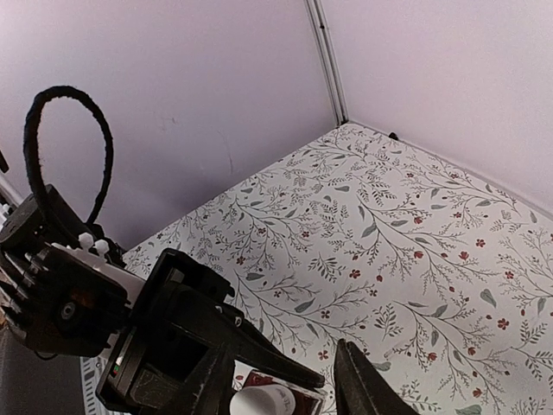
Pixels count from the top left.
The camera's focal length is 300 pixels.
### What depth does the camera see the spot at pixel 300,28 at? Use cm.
Around 66.9cm.

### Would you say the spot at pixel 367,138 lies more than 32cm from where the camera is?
Yep.

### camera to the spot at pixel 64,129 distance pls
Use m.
0.511m, roughly.

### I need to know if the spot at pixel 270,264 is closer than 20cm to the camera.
Nope.

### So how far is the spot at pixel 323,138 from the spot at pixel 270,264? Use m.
Roughly 0.410m.

